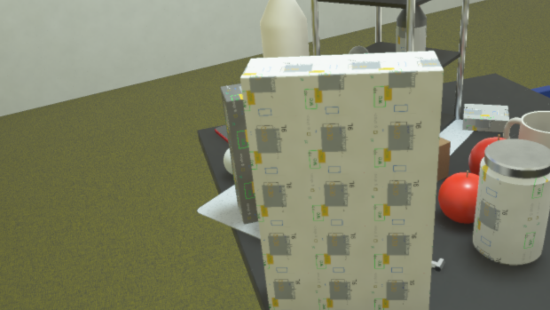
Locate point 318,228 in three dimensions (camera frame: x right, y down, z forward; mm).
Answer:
(47, 79, 559)

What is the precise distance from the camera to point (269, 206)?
1.817 feet

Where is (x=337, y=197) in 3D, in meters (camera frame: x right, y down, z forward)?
(0.065, 0.044, 0.538)

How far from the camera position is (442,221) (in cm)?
76.1

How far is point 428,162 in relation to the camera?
0.51 metres

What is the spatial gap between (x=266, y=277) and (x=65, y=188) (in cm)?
226.0

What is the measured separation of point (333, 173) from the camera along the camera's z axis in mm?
525

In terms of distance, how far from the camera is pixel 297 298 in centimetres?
61.0

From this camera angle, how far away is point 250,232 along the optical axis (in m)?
0.78

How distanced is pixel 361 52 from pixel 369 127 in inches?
19.10

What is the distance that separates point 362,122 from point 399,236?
5.53 inches

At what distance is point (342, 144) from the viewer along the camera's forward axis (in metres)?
0.51

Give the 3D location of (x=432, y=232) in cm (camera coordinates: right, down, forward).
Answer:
(16.7, 8.2, 54.3)

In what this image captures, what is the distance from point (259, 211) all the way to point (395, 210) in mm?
143

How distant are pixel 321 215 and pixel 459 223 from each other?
0.994 ft

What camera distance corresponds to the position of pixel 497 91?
118.7cm

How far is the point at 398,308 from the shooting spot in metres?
0.60

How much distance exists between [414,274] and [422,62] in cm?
23.8
